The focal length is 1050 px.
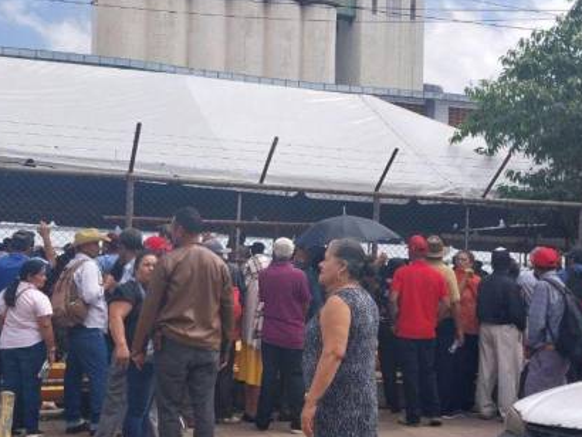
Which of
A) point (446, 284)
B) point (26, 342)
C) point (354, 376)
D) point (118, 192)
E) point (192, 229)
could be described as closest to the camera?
point (354, 376)

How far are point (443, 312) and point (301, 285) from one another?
1.83m

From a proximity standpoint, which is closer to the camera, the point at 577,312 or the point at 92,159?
the point at 577,312

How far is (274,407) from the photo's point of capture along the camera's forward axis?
10.3 m

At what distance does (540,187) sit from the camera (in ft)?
48.6

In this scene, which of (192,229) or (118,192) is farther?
(118,192)

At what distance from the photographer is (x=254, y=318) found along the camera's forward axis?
394 inches

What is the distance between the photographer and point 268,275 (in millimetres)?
9712

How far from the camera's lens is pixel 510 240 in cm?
1433

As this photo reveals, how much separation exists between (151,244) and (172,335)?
236cm

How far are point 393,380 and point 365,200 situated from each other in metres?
3.78

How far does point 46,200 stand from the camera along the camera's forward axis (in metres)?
13.6

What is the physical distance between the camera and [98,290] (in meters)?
8.95

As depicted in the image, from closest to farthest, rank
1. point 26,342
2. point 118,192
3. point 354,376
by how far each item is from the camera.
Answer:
point 354,376, point 26,342, point 118,192

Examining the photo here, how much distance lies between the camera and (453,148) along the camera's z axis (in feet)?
50.2

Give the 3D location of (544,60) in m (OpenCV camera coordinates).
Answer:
(3.77, -2.35, 15.50)

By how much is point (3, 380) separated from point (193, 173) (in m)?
4.17

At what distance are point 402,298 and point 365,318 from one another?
4.59m

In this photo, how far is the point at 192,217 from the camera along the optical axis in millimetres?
7257

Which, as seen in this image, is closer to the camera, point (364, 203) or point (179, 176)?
point (179, 176)

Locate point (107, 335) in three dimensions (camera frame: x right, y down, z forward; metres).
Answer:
(-1.66, 1.06, 9.51)

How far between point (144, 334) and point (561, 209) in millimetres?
7811

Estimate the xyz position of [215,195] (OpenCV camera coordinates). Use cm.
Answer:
(-102, -31, 1414)
